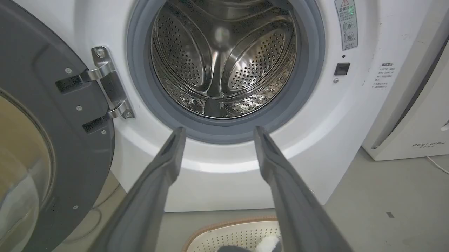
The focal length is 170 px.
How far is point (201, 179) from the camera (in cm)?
45.3
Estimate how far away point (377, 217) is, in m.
0.535
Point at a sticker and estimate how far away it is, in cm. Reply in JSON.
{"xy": [387, 69], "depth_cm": 28.0}
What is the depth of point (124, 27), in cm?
26.1
